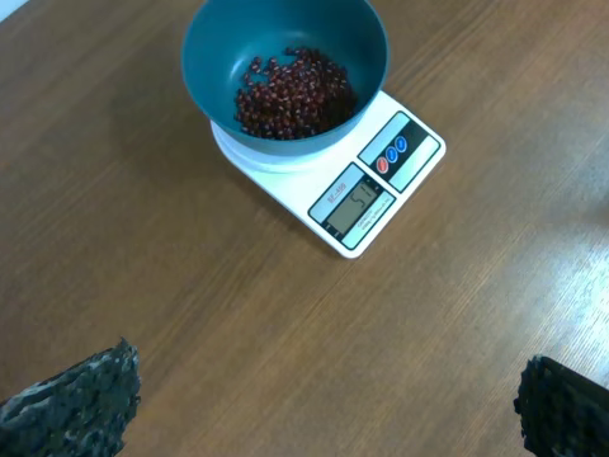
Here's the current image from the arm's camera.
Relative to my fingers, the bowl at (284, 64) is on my left.
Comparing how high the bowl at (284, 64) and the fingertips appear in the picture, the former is higher.
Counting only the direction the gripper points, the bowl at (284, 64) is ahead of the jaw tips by 362 millimeters.
